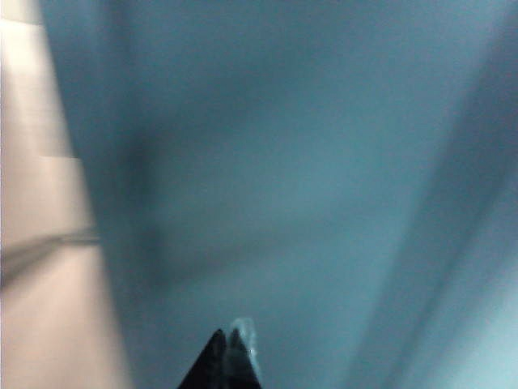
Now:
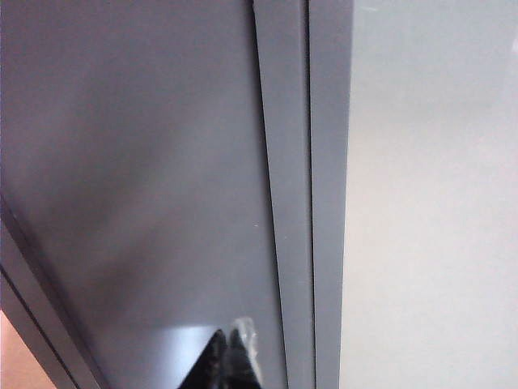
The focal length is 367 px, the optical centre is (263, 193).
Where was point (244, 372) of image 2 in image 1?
on the gripper
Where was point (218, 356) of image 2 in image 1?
on the gripper
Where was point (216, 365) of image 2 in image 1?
on the gripper
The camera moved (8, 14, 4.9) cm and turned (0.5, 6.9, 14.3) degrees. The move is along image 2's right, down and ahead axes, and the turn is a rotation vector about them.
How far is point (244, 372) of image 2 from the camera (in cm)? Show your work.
Same point in image 1: it moves with the camera, so can't triangulate
Depth by eye ≈ 8.0 cm
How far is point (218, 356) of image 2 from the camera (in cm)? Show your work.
Same point in image 1: it moves with the camera, so can't triangulate
Depth by eye ≈ 8.7 cm
